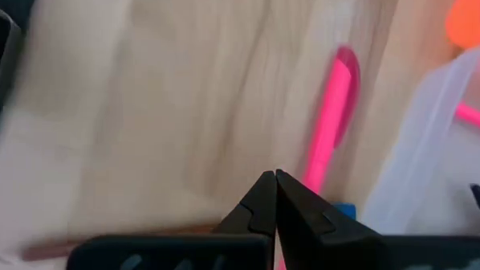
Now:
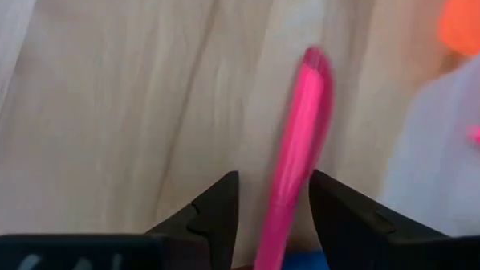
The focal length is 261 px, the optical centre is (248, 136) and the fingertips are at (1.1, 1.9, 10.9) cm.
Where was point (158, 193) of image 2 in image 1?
[219, 161]
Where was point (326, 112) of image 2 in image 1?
[352, 97]
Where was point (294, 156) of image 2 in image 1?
[326, 130]
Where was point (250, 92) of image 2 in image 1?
[292, 81]
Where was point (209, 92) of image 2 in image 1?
[261, 81]
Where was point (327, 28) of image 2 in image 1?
[356, 29]
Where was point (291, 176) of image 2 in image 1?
[325, 144]
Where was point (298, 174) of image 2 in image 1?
[330, 143]
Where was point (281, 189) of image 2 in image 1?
[317, 152]
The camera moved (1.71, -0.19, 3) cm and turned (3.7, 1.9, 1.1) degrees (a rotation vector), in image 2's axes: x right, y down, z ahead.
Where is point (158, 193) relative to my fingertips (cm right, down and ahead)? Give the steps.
In image 1: (219, 161)
Lens distortion: small
Without the rotation = (219, 161) rotated by (-3.7, -1.9, -1.1) degrees = (211, 179)
Parallax in x = 211 - 158 = 53 px
Pixels from centre = 211 - 248 = -37 px
Depth = (focal length · move right - pixels from centre · move ahead) / parallax = (261 · 1.71 - (-37) · 3) / 53 = (446.31 - (-111)) / 53 = 557.31 / 53 = 10.5 cm
Right of the camera = (x - centre x) · depth / focal length = (158 - 248) · 10.5 / 261 = -3.6 cm
Down from the camera = (y - centre y) · depth / focal length = (193 - 136) · 10.5 / 261 = 2.3 cm
From the fingertips = (right, down, depth) - fingertips = (-3.6, 2.3, 10.5) - (1.1, 1.9, 10.9) = (-4.7, 0.4, -0.4) cm
Between the fingers? maybe
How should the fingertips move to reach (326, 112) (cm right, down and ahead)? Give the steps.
In image 1: (352, 97)
Lens distortion: small
Without the rotation = (352, 97) rotated by (-3.7, -1.9, -1.1) degrees = (341, 113)
Parallax in x = 341 - 326 = 15 px
Pixels from centre = 341 - 248 = 93 px
Depth = (focal length · move right - pixels from centre · move ahead) / parallax = (261 · 1.71 - 93 · 3) / 15 = (446.31 - 279) / 15 = 167.31 / 15 = 11.2 cm
Right of the camera = (x - centre x) · depth / focal length = (326 - 248) · 11.2 / 261 = 3.3 cm
Down from the camera = (y - centre y) · depth / focal length = (112 - 136) · 11.2 / 261 = -1.0 cm
From the fingertips = (right, down, depth) - fingertips = (3.3, -1.0, 11.2) - (1.1, 1.9, 10.9) = (2.2, -2.9, 0.3) cm
Between the fingers? no
